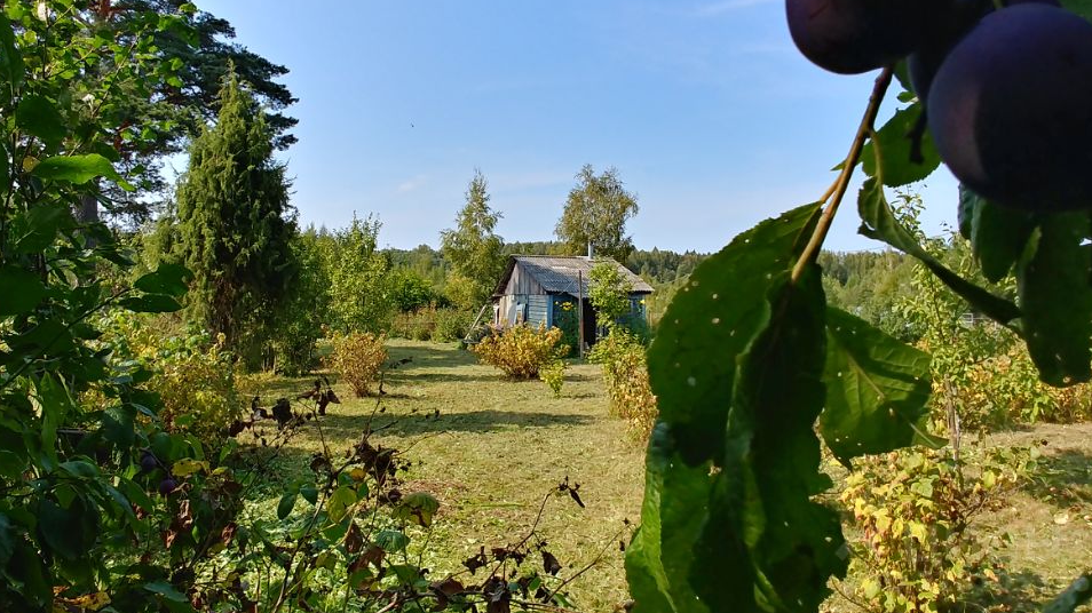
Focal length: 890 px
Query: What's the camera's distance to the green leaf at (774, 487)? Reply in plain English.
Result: The depth of the green leaf at (774, 487) is 179 mm.
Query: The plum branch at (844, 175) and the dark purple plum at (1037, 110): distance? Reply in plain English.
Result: The distance from the plum branch at (844, 175) to the dark purple plum at (1037, 110) is 50 mm.
